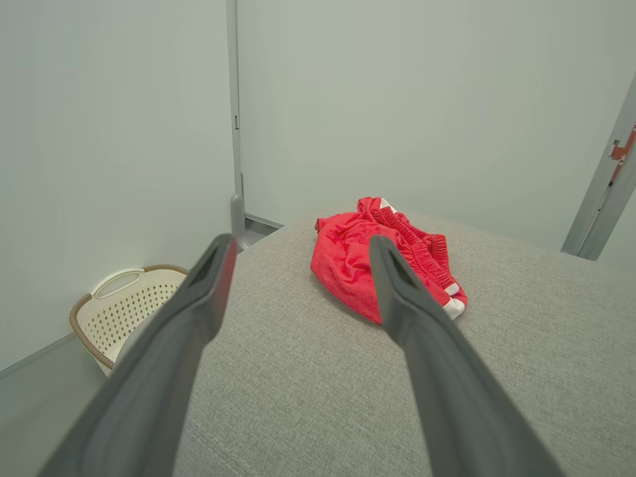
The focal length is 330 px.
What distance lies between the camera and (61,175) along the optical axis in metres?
0.538

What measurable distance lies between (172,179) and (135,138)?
134 mm

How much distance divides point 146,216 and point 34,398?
0.432 metres

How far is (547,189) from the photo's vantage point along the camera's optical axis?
2.485 feet

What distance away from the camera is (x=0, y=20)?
0.394 meters

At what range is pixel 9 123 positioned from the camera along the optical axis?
448 millimetres

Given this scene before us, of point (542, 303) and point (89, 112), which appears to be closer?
point (542, 303)

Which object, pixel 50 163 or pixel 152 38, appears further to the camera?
pixel 152 38

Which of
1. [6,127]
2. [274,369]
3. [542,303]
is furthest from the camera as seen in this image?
[6,127]

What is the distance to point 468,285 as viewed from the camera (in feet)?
1.303

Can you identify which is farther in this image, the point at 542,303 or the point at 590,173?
the point at 590,173

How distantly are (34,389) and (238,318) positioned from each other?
0.610 metres

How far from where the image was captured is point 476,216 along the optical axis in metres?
0.854

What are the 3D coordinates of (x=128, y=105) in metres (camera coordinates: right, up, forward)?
(-0.372, 0.264, 0.596)

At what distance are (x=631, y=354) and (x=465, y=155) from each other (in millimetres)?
590

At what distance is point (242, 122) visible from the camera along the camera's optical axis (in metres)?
1.084

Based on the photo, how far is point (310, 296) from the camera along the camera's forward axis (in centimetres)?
36.9

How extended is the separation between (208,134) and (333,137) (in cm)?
36.4

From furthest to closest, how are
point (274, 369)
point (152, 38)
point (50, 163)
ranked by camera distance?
1. point (152, 38)
2. point (50, 163)
3. point (274, 369)

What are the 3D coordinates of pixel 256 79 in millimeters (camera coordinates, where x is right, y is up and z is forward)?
(-195, 504, 993)

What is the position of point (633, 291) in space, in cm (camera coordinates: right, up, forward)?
(38.8, -6.6, 41.2)

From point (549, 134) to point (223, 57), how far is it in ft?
2.480

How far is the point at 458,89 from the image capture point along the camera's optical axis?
0.759 metres
